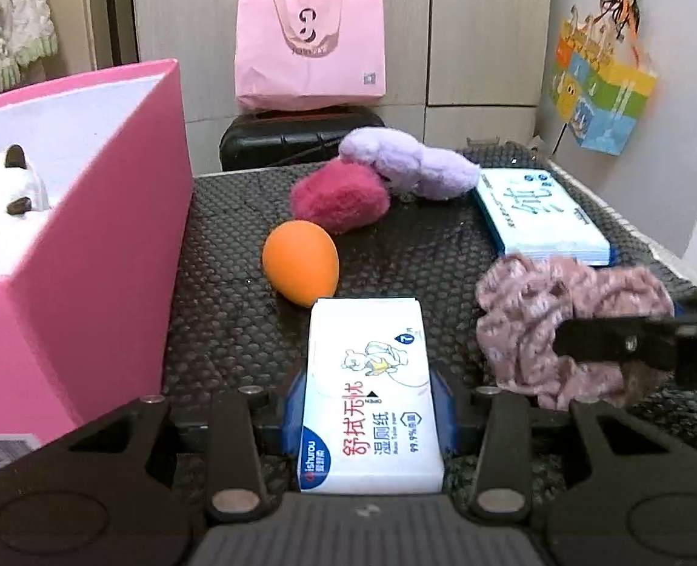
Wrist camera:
camera depth of the point at (576, 5): 860 mm
the point at (17, 161) depth estimate: 240 mm
the point at (593, 342) distance from lens: 146 mm
measured depth of the point at (472, 273): 263 mm
depth diff the point at (233, 239) - the point at (119, 323): 152 mm
